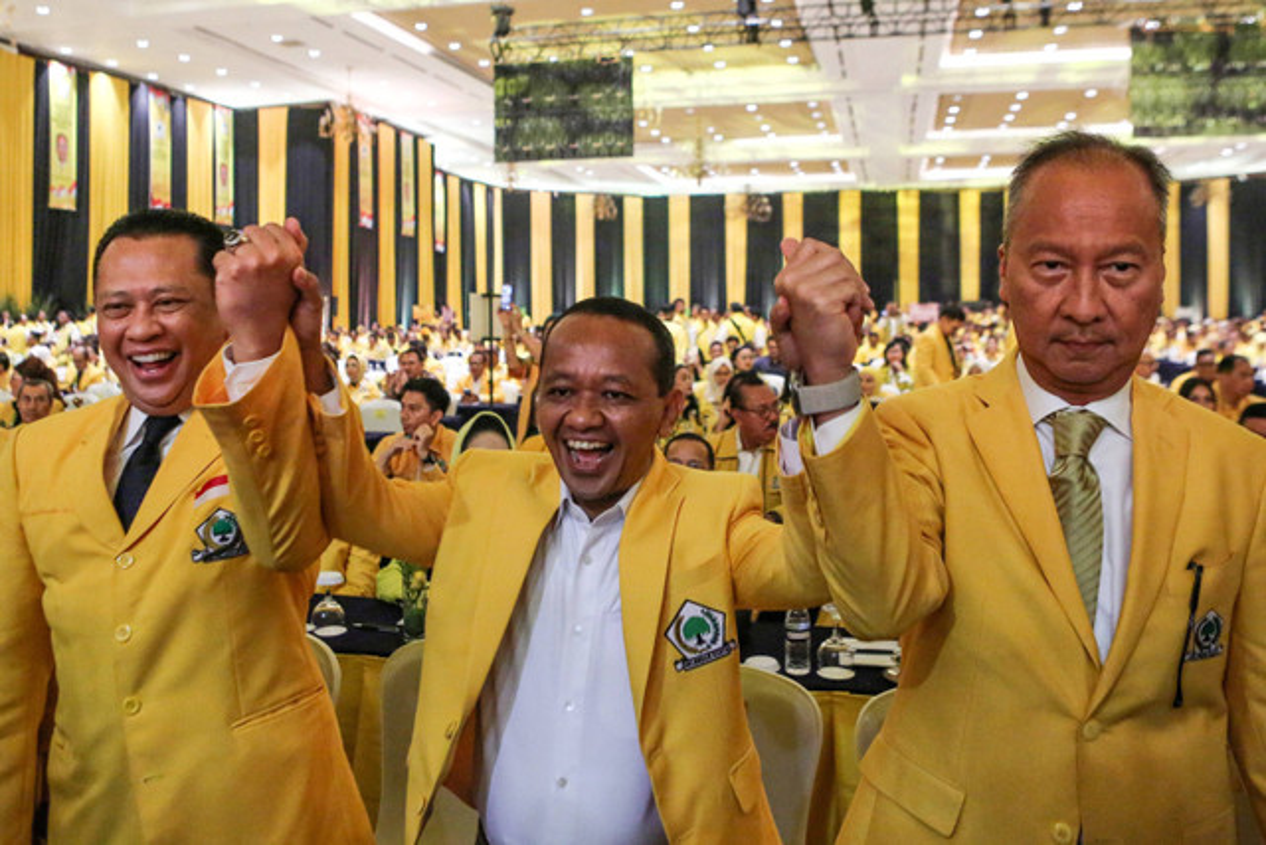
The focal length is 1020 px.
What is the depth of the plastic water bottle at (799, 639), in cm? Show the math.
Edge pixels: (798, 609), (797, 677)
Physical size ≈ 19.2 cm
Size in pixels = √((798 - 797)² + (677 - 609)²) = 68 px
Depth = focal length · physical size / size in pixels = 1020 · 19.2 / 68 = 288.0 cm
